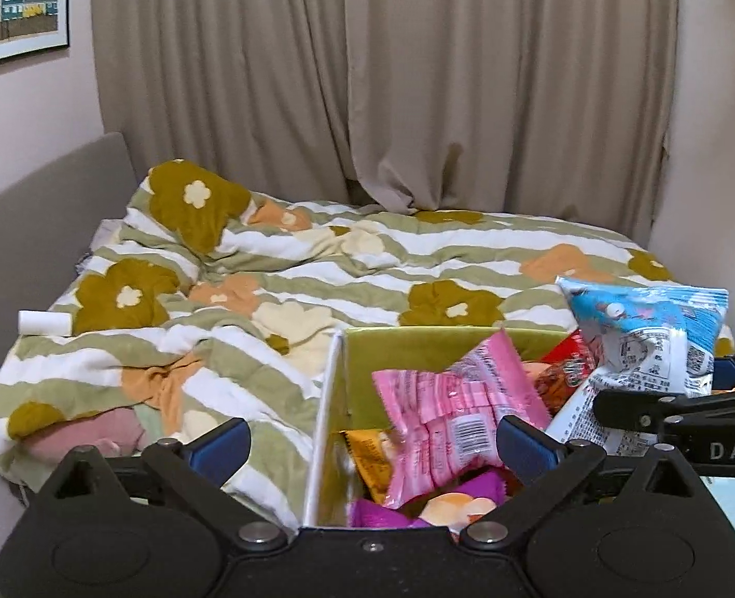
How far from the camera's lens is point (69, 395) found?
1.691 feet

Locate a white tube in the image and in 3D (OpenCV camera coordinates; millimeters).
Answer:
[43,320], at (-703, 28, 618)

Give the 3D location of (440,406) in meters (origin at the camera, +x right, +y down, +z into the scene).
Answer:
(0.047, 0.069, 0.240)

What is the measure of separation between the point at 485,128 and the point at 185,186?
3.194 feet

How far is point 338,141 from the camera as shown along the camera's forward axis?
125.1 cm

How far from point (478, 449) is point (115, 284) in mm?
930

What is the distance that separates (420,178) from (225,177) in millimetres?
729

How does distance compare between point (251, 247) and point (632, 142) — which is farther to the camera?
point (632, 142)

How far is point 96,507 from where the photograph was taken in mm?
54

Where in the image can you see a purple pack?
[380,515]

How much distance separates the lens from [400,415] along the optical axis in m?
0.247

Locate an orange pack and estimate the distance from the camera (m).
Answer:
(370, 452), 0.273 m

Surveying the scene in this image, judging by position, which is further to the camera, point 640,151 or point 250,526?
point 640,151

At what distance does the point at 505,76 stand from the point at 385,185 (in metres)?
0.585

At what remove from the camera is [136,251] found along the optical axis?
931 mm

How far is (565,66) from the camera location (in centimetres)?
106.0

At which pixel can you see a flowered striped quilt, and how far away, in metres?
(329, 263), 1.002 metres

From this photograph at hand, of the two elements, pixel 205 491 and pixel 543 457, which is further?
pixel 543 457

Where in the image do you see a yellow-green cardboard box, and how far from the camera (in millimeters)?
[422, 343], 334 millimeters

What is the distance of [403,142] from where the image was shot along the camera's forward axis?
1236 mm

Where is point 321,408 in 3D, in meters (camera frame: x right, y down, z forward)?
(-0.031, 0.074, 0.253)

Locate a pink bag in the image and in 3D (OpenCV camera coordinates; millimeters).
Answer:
(458, 413), at (58, 72, 233)

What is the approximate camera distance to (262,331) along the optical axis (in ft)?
2.604
